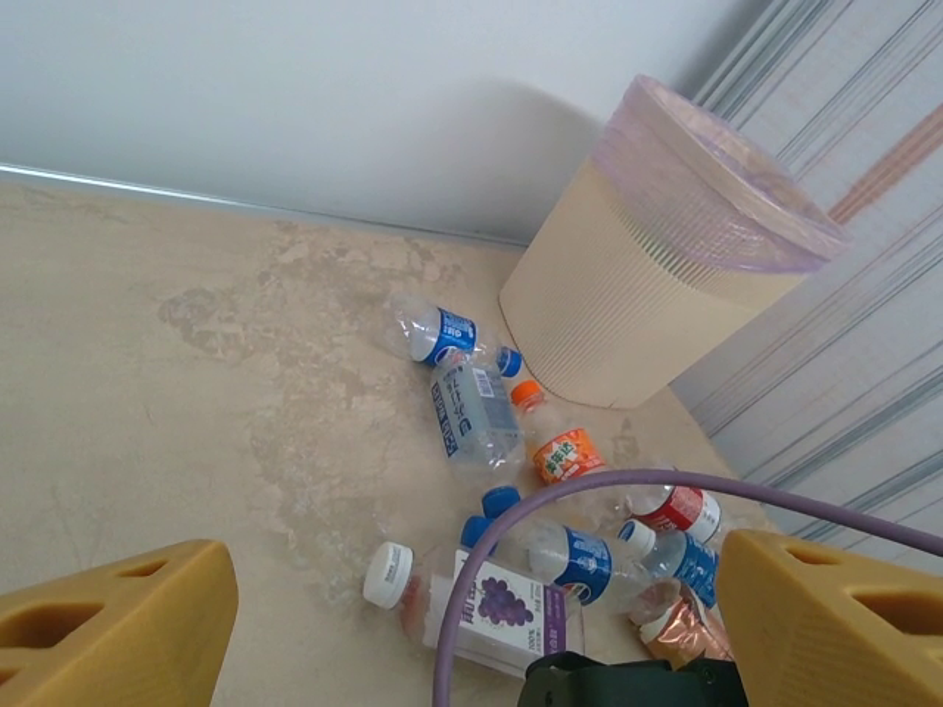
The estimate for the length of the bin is three hundred ninety-seven millimetres.
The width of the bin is two hundred forty-five millimetres.
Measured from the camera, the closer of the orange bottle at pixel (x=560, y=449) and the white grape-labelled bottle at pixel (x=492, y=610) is the white grape-labelled bottle.
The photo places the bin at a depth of five hundred sixty-eight millimetres.
